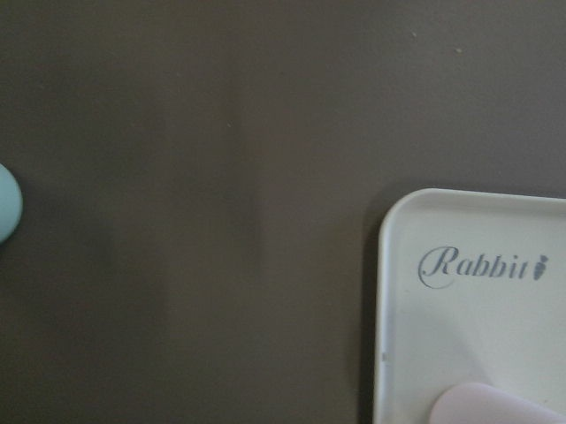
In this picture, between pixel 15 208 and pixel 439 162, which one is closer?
pixel 15 208

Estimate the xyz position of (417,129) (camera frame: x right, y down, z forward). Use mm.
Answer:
(91, -57, 277)

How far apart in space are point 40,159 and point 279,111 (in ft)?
0.515

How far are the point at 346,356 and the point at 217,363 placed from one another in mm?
83

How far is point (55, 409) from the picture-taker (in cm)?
25.8

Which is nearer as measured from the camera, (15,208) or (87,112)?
(15,208)

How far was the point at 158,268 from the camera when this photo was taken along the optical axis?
26.3 centimetres

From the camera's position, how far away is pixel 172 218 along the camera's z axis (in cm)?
26.5

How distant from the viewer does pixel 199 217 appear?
10.46 inches

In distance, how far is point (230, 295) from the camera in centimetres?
26.5

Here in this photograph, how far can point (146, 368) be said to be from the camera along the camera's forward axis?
0.856 ft

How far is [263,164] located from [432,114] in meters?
0.119

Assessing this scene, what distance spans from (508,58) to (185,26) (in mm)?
220

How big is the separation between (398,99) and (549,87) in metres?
0.105

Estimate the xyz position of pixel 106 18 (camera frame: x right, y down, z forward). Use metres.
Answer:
(-0.116, -0.129, 0.269)

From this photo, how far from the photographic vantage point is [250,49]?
27.3cm

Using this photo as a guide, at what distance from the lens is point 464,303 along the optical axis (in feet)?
0.910

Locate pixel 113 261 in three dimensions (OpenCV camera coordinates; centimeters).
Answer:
(-10.8, 3.0, 26.3)

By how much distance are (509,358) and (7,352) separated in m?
0.328

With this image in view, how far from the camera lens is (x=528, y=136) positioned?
278mm
